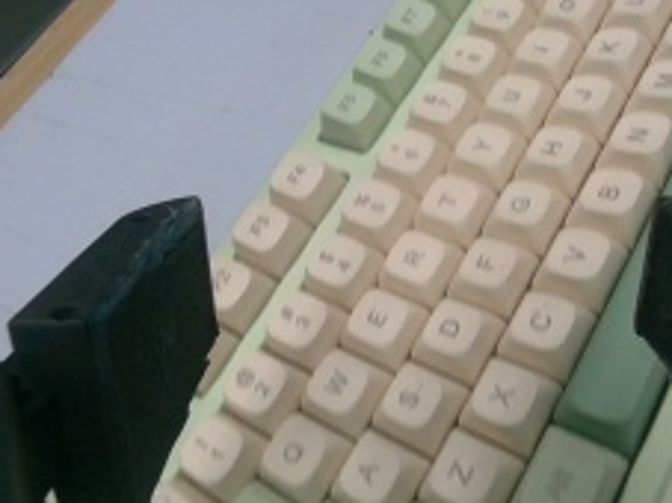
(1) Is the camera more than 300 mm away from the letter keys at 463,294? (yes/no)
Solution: no
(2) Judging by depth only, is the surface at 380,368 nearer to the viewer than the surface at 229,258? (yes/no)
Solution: yes
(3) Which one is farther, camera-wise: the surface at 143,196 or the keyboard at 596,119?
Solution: The surface at 143,196, I'd say.
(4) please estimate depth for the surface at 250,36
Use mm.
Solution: Its depth is about 320 mm.
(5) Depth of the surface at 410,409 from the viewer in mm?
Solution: Roughly 143 mm from the viewpoint.
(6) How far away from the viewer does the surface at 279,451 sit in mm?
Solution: I'd estimate 150 mm.
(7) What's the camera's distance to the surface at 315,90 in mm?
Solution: I'd estimate 275 mm.
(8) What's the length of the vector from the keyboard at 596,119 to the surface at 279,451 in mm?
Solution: About 117 mm, straight-line.
